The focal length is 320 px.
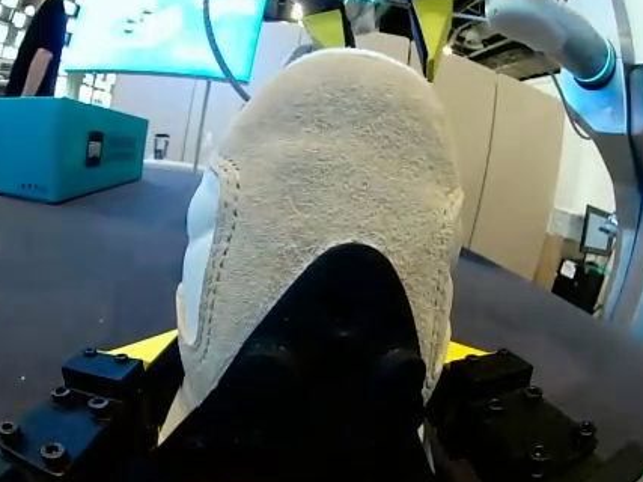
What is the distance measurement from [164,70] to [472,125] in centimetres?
211.4

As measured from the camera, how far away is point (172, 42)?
120.3 cm

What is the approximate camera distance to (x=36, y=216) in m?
0.25

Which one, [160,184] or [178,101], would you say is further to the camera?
[178,101]

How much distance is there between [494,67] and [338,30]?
519.6 centimetres

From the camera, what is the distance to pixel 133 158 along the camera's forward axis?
564 millimetres

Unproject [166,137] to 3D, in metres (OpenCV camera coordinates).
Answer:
(-0.961, -0.631, 1.737)

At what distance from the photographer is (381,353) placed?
6.5 cm

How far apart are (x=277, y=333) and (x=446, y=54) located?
2.56m

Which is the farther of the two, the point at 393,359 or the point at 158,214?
the point at 158,214

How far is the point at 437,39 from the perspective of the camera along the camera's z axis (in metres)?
0.12

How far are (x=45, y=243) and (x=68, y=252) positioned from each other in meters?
0.03

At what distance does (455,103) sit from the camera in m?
2.08

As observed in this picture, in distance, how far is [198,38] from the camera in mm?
1230

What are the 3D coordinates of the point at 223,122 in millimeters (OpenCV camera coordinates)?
(-689, -833, 2070)

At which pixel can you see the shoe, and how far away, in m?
(333,193), 0.072 m

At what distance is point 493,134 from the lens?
2.15 meters

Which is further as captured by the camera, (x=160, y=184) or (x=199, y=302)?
(x=160, y=184)
